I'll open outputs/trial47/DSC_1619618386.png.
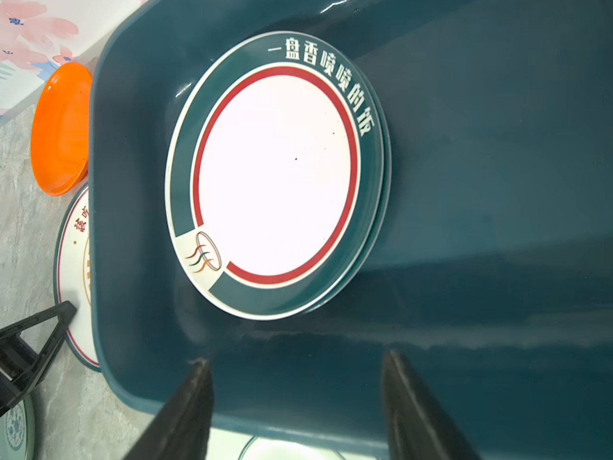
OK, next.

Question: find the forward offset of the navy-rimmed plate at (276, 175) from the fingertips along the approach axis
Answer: 0.142 m

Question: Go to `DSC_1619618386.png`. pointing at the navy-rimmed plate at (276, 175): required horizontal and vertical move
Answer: 0.015 m left and 0.003 m up

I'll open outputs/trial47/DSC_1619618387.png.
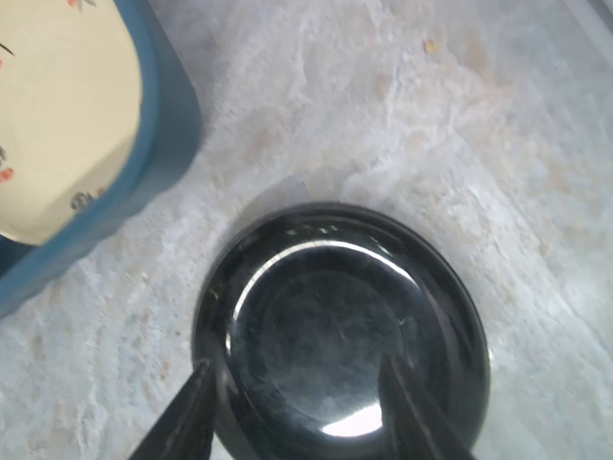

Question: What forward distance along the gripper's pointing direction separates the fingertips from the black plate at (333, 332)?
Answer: 0.067 m

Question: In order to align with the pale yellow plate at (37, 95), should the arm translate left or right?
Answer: Left

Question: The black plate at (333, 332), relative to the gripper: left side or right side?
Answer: Right

